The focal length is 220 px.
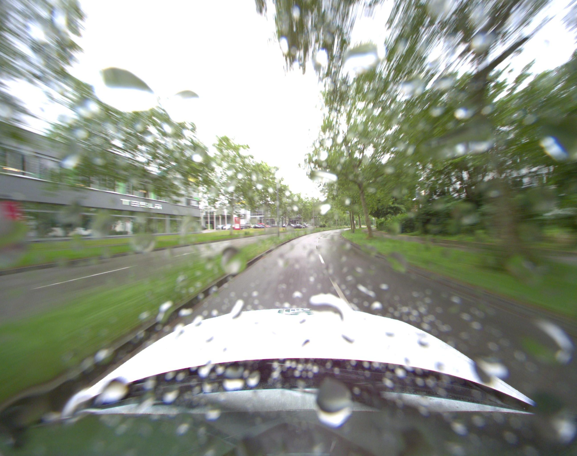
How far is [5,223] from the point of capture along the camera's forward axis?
15.1 meters

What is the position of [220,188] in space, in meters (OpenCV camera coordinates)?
(-9.53, -4.93, 28.37)

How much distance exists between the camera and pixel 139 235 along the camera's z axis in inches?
1061

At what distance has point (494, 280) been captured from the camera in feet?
16.7

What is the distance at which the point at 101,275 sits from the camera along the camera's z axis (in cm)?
746

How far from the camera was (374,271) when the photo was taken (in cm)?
760

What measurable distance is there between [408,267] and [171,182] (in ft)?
64.0

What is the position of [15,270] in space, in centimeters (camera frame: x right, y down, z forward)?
(-984, 152, 767)

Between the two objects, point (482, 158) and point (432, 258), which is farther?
point (432, 258)

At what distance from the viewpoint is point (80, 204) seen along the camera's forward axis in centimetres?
1979

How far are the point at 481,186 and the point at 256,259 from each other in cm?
2844

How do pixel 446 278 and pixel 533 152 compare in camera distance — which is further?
pixel 533 152

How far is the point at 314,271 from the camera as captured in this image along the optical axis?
7589 mm

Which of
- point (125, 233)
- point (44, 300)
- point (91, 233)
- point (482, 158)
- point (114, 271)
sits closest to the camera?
point (44, 300)

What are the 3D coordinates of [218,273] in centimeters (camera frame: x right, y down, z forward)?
(-211, 130, 613)

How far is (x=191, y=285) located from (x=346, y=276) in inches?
174

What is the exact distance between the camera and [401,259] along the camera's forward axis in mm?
8896

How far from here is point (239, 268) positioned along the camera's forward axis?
7.47 meters

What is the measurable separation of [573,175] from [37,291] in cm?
3165

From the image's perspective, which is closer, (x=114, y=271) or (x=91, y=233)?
(x=114, y=271)

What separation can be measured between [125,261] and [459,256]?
1467 cm

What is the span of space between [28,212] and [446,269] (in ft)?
87.3

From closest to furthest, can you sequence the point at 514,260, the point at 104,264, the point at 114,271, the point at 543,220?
the point at 514,260
the point at 114,271
the point at 104,264
the point at 543,220
